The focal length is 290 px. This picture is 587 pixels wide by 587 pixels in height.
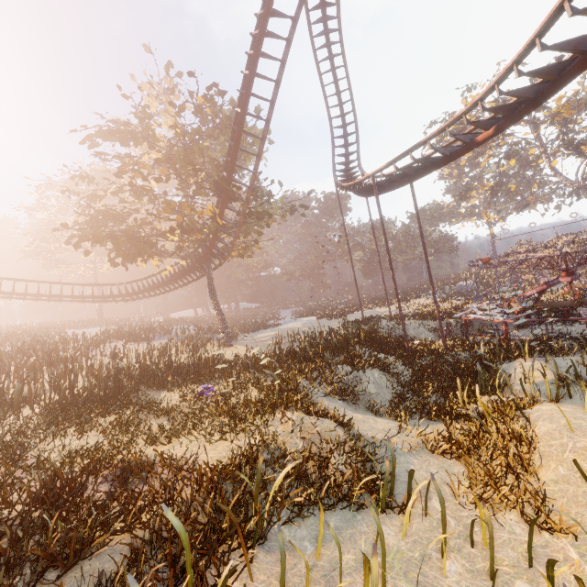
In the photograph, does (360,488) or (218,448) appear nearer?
(360,488)

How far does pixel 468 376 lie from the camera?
1100cm

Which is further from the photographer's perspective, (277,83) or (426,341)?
(426,341)

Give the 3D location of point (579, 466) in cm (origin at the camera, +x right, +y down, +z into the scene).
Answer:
(492, 298, 506)

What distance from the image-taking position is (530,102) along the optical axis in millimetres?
9047

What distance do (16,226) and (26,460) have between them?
8695 cm

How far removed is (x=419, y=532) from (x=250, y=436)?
142 inches

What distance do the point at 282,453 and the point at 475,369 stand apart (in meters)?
8.54

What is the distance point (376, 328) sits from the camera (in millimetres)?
21219

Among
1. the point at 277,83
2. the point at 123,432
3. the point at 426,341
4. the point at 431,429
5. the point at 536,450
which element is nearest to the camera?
the point at 536,450

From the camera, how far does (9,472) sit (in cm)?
568

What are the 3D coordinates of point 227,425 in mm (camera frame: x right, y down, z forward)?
(-1700, 3412, 7609)

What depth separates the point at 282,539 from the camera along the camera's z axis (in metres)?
3.19

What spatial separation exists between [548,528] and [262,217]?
2056cm

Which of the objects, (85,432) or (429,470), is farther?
(85,432)

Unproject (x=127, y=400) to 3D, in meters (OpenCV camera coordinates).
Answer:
(-5.93, 3.83, 10.52)

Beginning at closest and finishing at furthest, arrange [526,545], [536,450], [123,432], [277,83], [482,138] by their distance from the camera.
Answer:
[526,545] < [536,450] < [123,432] < [482,138] < [277,83]

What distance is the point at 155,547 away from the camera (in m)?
3.60

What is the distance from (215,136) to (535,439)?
80.4ft

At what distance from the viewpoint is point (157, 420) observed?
923cm

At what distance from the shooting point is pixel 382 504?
16.8 feet

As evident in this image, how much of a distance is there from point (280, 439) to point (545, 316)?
17050 mm

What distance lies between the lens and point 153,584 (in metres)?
2.97
